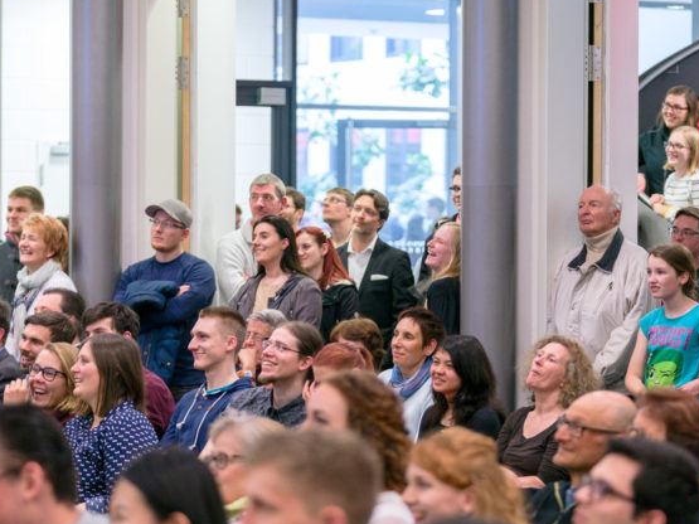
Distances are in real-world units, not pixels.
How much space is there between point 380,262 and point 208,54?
1.56 m

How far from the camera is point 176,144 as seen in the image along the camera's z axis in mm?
12104

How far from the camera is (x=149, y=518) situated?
4.43 m

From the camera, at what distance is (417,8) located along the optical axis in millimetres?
22479

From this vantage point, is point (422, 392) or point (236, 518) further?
point (422, 392)

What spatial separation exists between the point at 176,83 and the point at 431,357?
115 inches

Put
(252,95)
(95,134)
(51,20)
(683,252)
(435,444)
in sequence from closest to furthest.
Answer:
1. (435,444)
2. (683,252)
3. (95,134)
4. (252,95)
5. (51,20)

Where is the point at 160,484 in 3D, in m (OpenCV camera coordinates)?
(-0.36, 0.43, 4.48)

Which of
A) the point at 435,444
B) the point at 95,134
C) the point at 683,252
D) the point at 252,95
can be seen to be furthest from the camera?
the point at 252,95

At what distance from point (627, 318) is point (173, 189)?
3.14m

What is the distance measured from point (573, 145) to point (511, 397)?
1201mm

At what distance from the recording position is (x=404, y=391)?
31.4ft

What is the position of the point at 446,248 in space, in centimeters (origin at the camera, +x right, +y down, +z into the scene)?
(46, -6, 1104)

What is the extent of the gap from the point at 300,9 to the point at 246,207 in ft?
8.37

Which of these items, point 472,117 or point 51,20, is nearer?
point 472,117

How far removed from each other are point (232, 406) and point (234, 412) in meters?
0.30

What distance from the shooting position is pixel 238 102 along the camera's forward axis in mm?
14615

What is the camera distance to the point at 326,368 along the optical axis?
849 cm

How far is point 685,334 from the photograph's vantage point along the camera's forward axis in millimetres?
9174

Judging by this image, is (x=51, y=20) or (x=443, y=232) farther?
(x=51, y=20)

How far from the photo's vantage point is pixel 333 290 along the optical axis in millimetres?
11178

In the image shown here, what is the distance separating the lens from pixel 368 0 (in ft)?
73.4

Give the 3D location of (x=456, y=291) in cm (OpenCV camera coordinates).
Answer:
(50, 14, 1081)
